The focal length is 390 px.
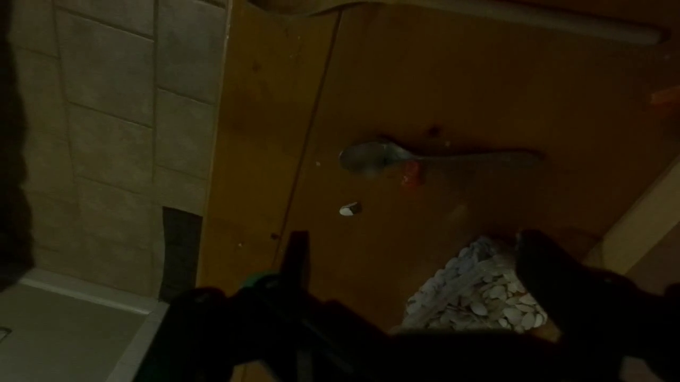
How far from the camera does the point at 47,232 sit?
1672 millimetres

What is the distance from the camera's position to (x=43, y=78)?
1250mm

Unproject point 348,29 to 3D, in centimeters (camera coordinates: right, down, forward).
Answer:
(0.4, -12.3, 29.3)

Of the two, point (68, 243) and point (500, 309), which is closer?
point (500, 309)

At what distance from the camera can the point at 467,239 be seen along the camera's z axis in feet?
1.321

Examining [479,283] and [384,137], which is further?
[479,283]

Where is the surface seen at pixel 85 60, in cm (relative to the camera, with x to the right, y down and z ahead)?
(-79.2, -41.1, 120.0)

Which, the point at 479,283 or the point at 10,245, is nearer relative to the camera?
the point at 479,283

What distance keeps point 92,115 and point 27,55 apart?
0.237m

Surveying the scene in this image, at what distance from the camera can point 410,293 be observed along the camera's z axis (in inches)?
18.04

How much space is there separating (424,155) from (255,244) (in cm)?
21.0

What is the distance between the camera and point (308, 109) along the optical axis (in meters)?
0.333

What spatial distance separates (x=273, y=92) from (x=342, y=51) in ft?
0.225

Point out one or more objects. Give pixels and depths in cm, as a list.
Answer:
- single white petal (348,210): 39.1 cm
- metal spoon (372,156): 35.2 cm

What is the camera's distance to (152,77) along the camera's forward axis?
3.982ft

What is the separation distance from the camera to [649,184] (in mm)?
351

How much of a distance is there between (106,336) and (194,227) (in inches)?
29.13

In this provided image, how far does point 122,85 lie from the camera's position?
123.9 cm
